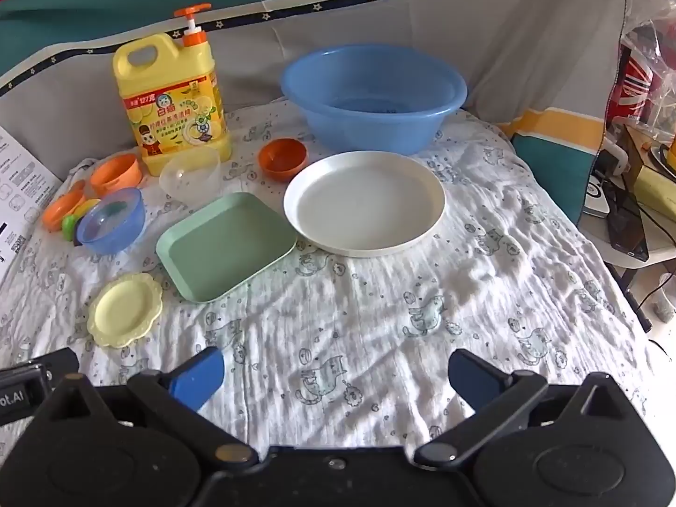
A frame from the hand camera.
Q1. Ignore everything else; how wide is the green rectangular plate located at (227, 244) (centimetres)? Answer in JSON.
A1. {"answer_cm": 14.3}

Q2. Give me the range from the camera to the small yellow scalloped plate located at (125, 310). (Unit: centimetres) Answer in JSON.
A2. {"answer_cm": 33.0}

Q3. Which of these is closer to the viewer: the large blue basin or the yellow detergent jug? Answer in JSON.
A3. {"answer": "yellow detergent jug"}

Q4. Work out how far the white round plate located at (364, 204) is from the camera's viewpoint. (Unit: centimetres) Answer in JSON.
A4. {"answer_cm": 41.5}

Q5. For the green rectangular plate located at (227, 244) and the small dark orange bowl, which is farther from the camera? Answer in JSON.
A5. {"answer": "small dark orange bowl"}

